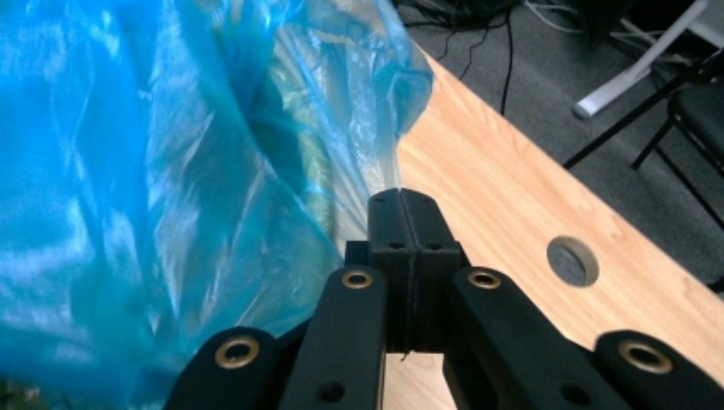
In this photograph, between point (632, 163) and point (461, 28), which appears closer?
point (632, 163)

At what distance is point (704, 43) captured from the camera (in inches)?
58.24

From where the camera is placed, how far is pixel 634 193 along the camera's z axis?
47.28 inches

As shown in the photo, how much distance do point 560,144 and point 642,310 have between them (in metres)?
1.082

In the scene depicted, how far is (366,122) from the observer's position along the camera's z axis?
165 mm

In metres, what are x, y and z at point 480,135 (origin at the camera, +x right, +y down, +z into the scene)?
(0.128, -0.074, 0.398)

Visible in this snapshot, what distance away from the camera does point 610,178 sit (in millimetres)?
1221

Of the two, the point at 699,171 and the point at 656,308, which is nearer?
the point at 656,308

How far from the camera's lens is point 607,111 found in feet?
4.534

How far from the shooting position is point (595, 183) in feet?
3.941

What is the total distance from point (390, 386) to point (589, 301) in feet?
0.631

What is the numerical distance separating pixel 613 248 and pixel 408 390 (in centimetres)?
24.2

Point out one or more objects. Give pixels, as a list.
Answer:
- bag [173,190]

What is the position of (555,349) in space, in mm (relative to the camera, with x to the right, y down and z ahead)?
(28, 21, 53)

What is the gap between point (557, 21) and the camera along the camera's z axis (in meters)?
1.633

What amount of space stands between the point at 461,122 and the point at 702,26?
4.712 ft

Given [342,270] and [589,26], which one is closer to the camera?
[342,270]

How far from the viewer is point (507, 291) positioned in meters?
0.068
